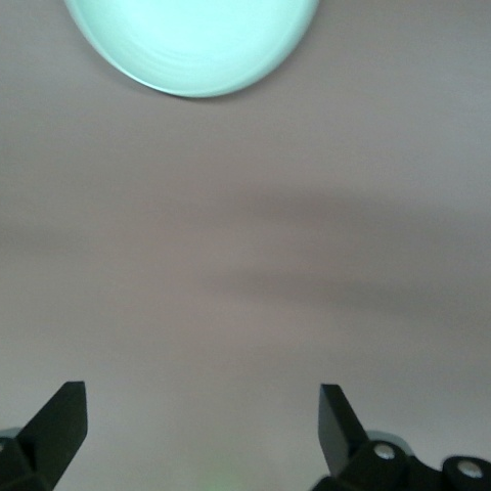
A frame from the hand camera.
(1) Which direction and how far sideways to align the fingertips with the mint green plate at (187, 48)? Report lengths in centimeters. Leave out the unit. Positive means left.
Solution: 3.0
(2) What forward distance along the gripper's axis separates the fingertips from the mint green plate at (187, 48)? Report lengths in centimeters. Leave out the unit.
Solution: 24.1
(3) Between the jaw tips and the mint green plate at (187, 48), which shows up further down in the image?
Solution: the jaw tips
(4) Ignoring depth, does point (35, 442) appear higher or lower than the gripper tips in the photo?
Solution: lower
